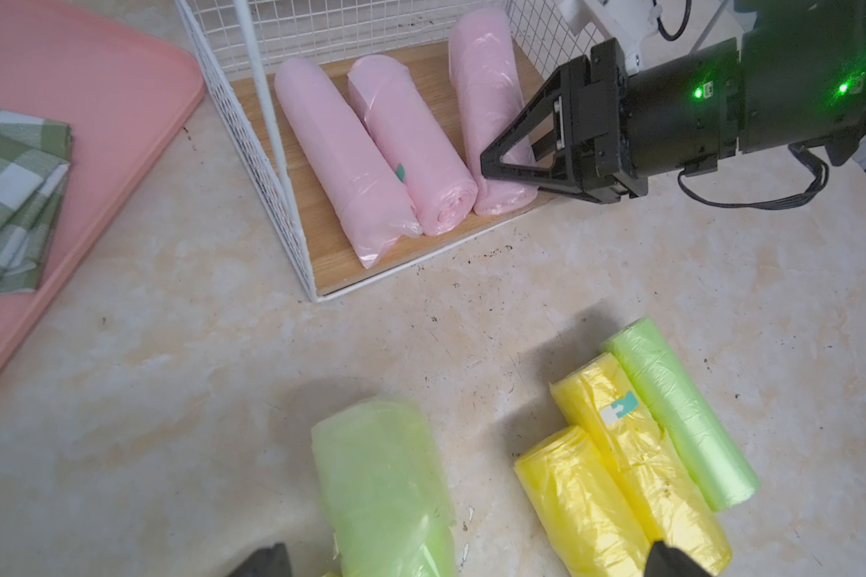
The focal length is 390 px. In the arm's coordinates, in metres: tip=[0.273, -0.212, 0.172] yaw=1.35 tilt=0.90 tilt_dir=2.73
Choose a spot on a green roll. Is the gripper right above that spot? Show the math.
Green roll: at (392, 512)
Going straight down, the gripper lands at: (404, 537)
Offset right in the image: about -0.008 m
Offset up in the image: about 0.011 m
Image right, in the arm's axes = (cos(yaw), sin(yaw)) = (cos(1.35), sin(1.35)) = (0.219, 0.976)
Image up, in the arm's axes = (-sin(yaw), cos(yaw)) = (-0.976, 0.219)
Move = offset right * image right + offset up * image up = -0.008 * (0.219, 0.976) + 0.011 * (-0.976, 0.219) = (-0.012, -0.005) m
New position = tip + move = (0.273, -0.212) + (-0.012, -0.005) = (0.261, -0.217) m
Distance to move = sqrt((-0.012)^2 + (-0.005)^2) = 0.013 m
Lined up (within 0.02 m)? 0.013 < 0.02, so yes
